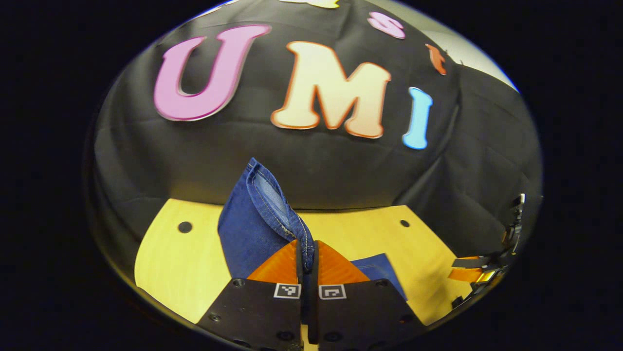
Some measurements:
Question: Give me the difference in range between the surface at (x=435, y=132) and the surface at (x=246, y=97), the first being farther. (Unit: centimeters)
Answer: It's 18 centimetres farther away.

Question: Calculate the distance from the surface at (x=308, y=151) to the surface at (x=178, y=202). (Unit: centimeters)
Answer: Around 52 centimetres.

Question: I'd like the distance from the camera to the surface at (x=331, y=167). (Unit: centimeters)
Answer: It's about 46 centimetres away.

